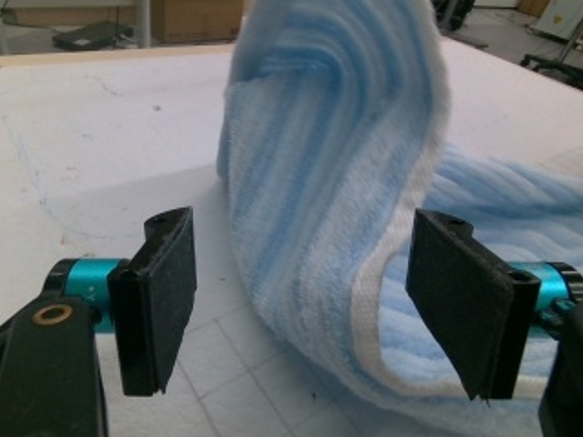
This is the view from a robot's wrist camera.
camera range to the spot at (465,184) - 24 centimetres.
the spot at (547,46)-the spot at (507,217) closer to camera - The spot at (507,217).
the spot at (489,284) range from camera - 7 centimetres.
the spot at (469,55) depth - 56 centimetres.
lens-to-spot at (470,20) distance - 368 centimetres.
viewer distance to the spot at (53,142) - 22 centimetres.
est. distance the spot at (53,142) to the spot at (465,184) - 24 centimetres.
